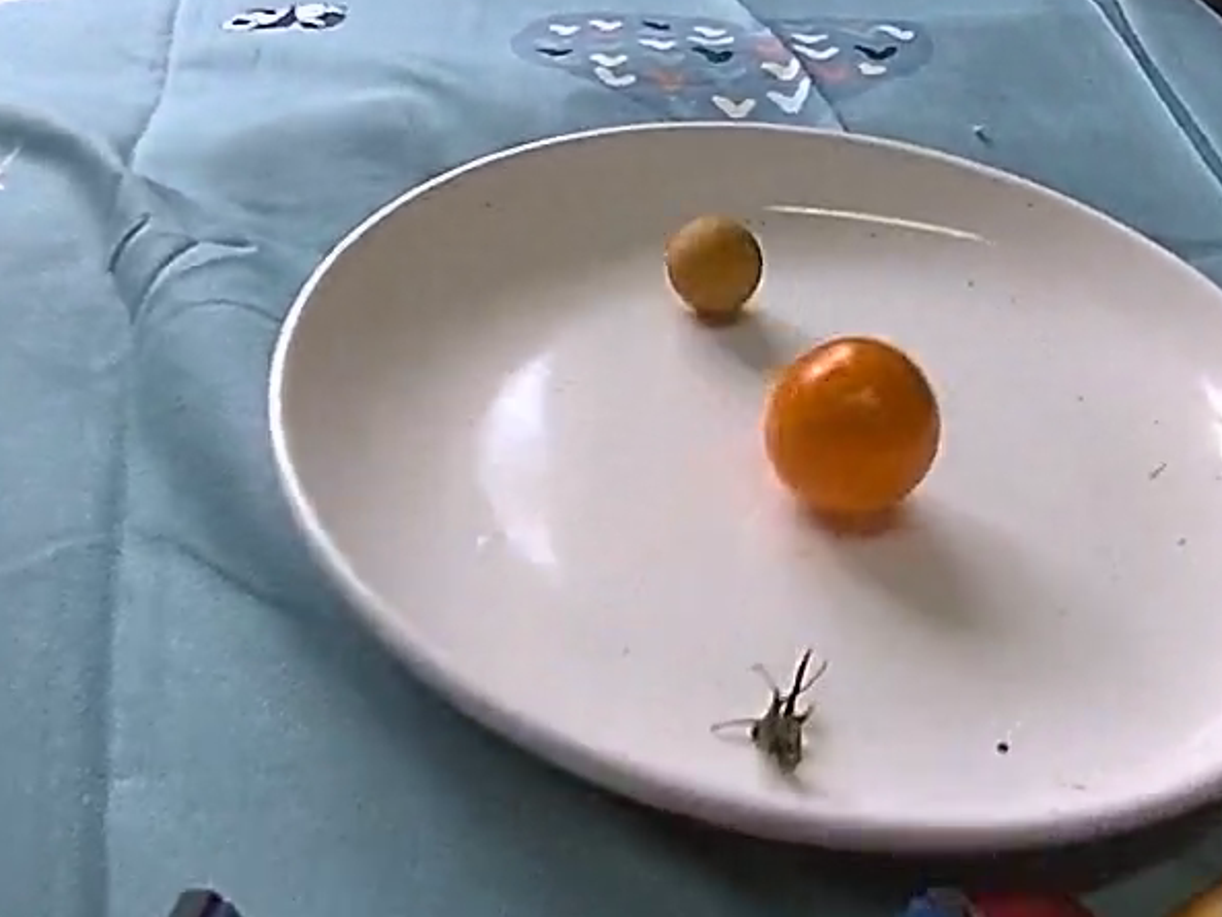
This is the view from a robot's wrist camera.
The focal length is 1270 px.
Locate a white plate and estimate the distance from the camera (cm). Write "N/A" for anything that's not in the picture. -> 1183,635, 26 cm
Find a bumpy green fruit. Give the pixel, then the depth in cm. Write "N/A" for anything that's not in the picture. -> N/A
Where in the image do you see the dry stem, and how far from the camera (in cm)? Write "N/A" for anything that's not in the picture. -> 782,720, 24 cm
